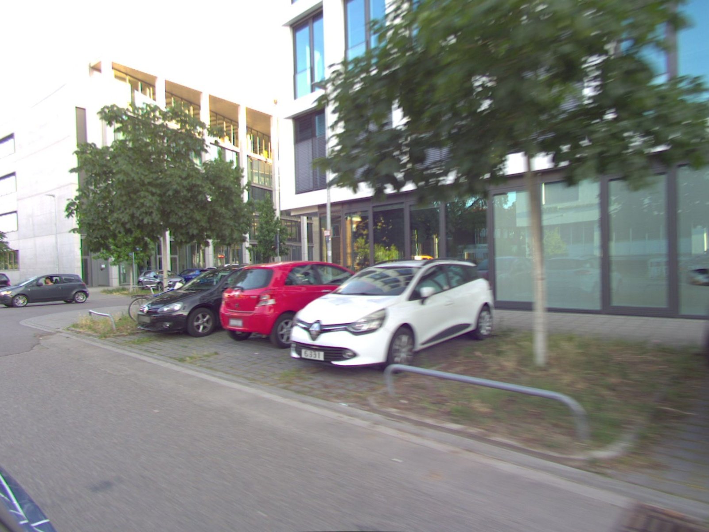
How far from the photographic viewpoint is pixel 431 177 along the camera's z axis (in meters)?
5.34

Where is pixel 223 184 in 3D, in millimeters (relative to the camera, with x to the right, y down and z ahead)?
(-3510, -2142, 11889)

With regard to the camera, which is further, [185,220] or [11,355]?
[185,220]

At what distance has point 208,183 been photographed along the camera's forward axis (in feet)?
39.2

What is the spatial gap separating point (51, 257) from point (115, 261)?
30.9 feet

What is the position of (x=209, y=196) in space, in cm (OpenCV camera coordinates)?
(-377, -176, 1154)

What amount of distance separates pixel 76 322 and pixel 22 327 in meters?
1.47

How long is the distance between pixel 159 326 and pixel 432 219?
13.9m

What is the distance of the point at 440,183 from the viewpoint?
5.21 m

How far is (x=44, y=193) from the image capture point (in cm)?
3645

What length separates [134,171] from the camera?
10697 millimetres

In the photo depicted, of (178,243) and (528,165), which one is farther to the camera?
(178,243)

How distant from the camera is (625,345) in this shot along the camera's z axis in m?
6.53

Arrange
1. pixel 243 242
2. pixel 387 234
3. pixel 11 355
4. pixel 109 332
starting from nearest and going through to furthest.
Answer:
1. pixel 11 355
2. pixel 109 332
3. pixel 243 242
4. pixel 387 234

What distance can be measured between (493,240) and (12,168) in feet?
152

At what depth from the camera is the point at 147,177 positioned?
11.2 m

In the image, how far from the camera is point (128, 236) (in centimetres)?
1225

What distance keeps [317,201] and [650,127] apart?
1195cm

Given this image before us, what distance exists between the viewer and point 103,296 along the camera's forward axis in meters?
29.1

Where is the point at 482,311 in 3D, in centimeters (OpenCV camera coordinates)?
(223, 76, 768)

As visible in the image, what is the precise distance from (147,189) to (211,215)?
1682mm

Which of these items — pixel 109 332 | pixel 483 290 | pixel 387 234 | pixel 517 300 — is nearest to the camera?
pixel 483 290

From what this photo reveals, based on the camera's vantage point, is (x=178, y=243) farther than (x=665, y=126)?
Yes
